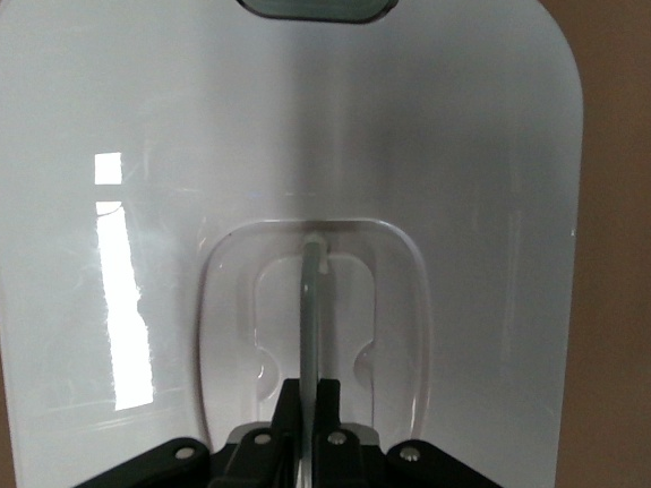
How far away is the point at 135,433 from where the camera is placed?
18.6 centimetres

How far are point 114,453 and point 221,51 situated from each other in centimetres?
17.3

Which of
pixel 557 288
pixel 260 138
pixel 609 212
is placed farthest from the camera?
pixel 609 212

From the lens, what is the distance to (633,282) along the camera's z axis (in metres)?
0.368

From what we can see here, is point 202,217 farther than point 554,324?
No

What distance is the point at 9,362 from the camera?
0.585 ft

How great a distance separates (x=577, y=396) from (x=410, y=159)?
1.052 feet

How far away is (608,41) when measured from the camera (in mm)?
318

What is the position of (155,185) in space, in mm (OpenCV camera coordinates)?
(-66, -23, 173)

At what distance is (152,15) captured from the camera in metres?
0.170

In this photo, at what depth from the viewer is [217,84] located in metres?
0.176

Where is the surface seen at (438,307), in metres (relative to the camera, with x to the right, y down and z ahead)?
(0.050, 0.028, 0.192)

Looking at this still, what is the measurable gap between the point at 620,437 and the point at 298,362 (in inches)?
14.52

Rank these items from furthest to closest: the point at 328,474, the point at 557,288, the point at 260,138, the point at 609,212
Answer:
the point at 609,212 > the point at 557,288 > the point at 260,138 > the point at 328,474

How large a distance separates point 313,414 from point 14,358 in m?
0.125

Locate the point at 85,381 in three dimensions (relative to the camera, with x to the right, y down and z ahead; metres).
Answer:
(-0.098, 0.056, 0.181)

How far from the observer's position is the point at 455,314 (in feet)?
0.637

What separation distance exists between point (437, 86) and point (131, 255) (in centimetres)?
14.4

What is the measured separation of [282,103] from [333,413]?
11.9 cm

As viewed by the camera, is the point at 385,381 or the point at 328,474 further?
the point at 385,381

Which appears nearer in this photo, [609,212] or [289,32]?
[289,32]

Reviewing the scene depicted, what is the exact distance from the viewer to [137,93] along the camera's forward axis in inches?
6.82

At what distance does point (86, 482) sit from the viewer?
3.95 inches
